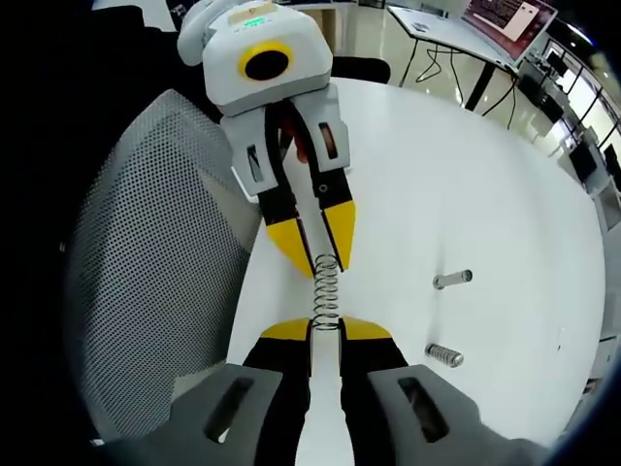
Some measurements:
<question>How much distance lies between the surface at (185, 239) and the surface at (221, 121), point to point? Report lengths in centimeters.</question>
<answer>about 12.1 cm</answer>
<question>Is the surface at (322, 349) more remote from the camera than the surface at (364, 83)? True or false?</question>
<answer>false</answer>
<question>Which is nearer to us in this shot, the surface at (221, 121) or the surface at (477, 131)?</question>
<answer>the surface at (221, 121)</answer>
<question>the depth at the surface at (185, 239)? Report lengths in centimeters.</question>
<answer>about 17.4 cm</answer>
<question>The surface at (401, 166) — depth? Report lengths in centimeters.</question>
<answer>about 25.7 cm</answer>
<question>What is the depth value of the surface at (189, 143)? Report lengths in centimeters.</question>
<answer>about 15.7 cm</answer>
